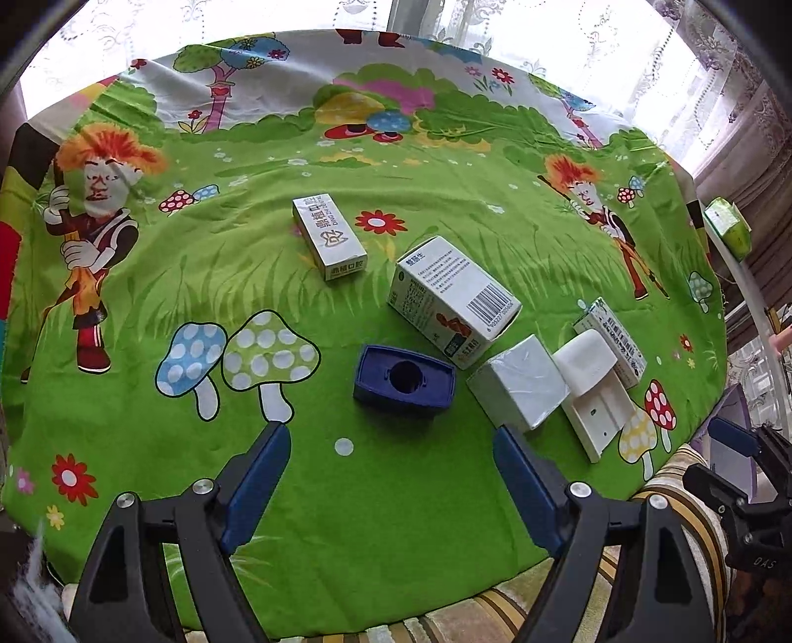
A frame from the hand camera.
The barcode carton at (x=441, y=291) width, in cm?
6.8
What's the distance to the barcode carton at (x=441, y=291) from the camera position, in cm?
15.9
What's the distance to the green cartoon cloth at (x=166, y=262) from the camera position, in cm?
18.2
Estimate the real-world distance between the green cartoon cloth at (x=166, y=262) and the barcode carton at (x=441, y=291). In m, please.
0.202
